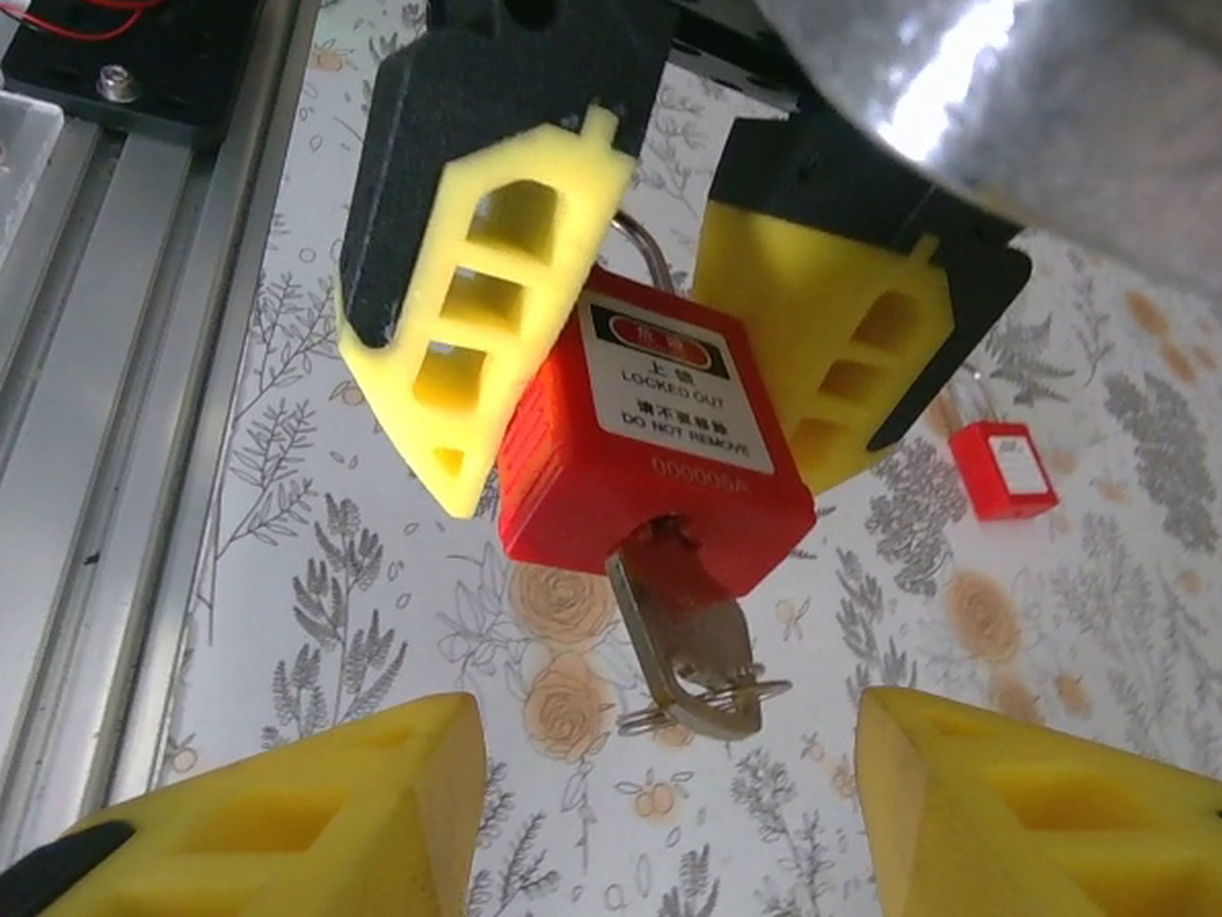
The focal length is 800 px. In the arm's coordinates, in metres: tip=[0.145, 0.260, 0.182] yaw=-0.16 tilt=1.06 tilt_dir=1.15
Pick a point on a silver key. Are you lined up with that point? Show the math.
Silver key: pixel (689, 641)
Spot straight below the gripper: (672, 729)
Gap right in the image: about 0.000 m
Gap up in the image: about 0.009 m
Image right, in the arm's axes = (cos(yaw), sin(yaw)) = (cos(-0.16), sin(-0.16)) = (0.987, -0.159)
Image up, in the arm's axes = (-sin(yaw), cos(yaw)) = (0.159, 0.987)
Move = gap right * image right + gap up * image up = 0.000 * (0.987, -0.159) + 0.009 * (0.159, 0.987) = (0.001, 0.009) m
Goal = tip + move = (0.145, 0.260) + (0.001, 0.009) = (0.146, 0.269) m
Length of the move = sqrt(0.001^2 + 0.009^2) = 0.009 m
Lined up (within 0.02 m)? 0.009 < 0.02, so yes
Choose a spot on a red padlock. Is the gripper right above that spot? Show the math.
Red padlock: pixel (653, 444)
Spot straight below the gripper: (672, 729)
Gap right in the image: about -0.007 m
Gap up in the image: about 0.031 m
Image right, in the arm's axes = (cos(yaw), sin(yaw)) = (cos(-0.16), sin(-0.16)) = (0.987, -0.159)
Image up, in the arm's axes = (-sin(yaw), cos(yaw)) = (0.159, 0.987)
Move = gap right * image right + gap up * image up = -0.007 * (0.987, -0.159) + 0.031 * (0.159, 0.987) = (-0.002, 0.032) m
Goal = tip + move = (0.145, 0.260) + (-0.002, 0.032) = (0.143, 0.292) m
Length of the move = sqrt((-0.002)^2 + 0.032^2) = 0.032 m
Lined up (within 0.02 m)? 0.032 >= 0.02, so no
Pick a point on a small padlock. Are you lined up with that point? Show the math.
Small padlock: pixel (1005, 464)
Spot straight below the gripper: (672, 729)
Gap right in the image: about 0.249 m
Gap up in the image: about 0.167 m
Image right, in the arm's axes = (cos(yaw), sin(yaw)) = (cos(-0.16), sin(-0.16)) = (0.987, -0.159)
Image up, in the arm's axes = (-sin(yaw), cos(yaw)) = (0.159, 0.987)
Move = gap right * image right + gap up * image up = 0.249 * (0.987, -0.159) + 0.167 * (0.159, 0.987) = (0.272, 0.125) m
Goal = tip + move = (0.145, 0.260) + (0.272, 0.125) = (0.417, 0.385) m
Length of the move = sqrt(0.272^2 + 0.125^2) = 0.299 m
Lined up (within 0.02 m)? 0.299 >= 0.02, so no
